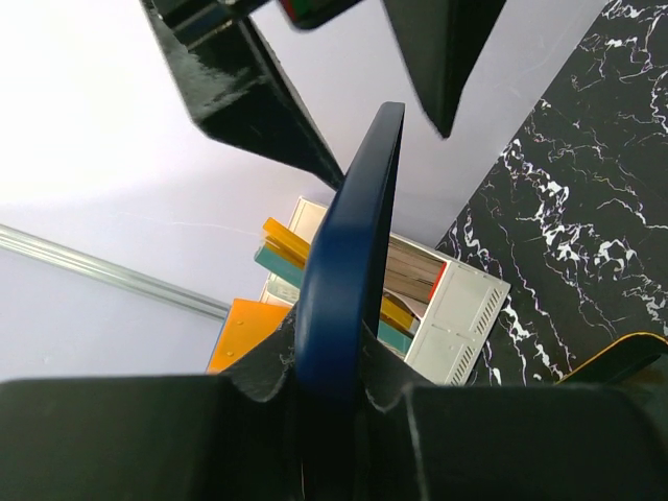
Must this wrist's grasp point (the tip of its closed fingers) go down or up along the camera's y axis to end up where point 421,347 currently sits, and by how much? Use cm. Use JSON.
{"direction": "down", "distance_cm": 9.5}

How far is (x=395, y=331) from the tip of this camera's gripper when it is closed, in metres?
0.386

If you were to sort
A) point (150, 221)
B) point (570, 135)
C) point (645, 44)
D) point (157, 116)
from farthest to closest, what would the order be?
point (150, 221), point (157, 116), point (570, 135), point (645, 44)

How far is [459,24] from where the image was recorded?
0.104 m

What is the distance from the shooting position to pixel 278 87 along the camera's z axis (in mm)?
101

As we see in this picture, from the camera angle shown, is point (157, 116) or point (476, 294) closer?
point (476, 294)

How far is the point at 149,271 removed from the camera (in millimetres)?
838

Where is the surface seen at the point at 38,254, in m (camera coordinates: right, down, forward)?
(-0.586, 0.000, 0.793)

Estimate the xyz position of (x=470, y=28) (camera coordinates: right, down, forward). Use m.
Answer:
(0.036, -0.060, 0.107)

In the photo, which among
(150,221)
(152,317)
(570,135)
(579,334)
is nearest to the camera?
(579,334)

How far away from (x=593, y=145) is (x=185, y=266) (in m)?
0.719

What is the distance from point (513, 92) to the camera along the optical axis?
23.92 inches

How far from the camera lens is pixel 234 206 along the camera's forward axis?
2.425ft

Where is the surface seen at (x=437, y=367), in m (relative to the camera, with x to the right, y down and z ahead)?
(0.129, 0.143, 0.512)

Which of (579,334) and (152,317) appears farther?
(152,317)

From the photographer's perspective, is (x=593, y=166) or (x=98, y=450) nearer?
(x=98, y=450)

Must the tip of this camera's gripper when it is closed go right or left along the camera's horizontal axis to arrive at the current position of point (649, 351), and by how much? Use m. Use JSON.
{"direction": "right", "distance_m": 0.239}

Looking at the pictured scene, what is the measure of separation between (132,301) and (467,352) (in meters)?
0.661

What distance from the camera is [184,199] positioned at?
0.734 metres

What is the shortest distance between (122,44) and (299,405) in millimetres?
675

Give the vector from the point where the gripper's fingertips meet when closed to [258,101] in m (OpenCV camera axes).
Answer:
(-0.017, -0.057, -0.049)

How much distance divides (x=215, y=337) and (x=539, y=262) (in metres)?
0.631

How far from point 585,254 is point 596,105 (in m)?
0.194

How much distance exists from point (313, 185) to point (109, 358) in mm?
480

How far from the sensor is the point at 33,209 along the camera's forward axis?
763 mm

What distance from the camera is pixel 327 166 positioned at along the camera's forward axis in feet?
0.450

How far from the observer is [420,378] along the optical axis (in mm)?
77
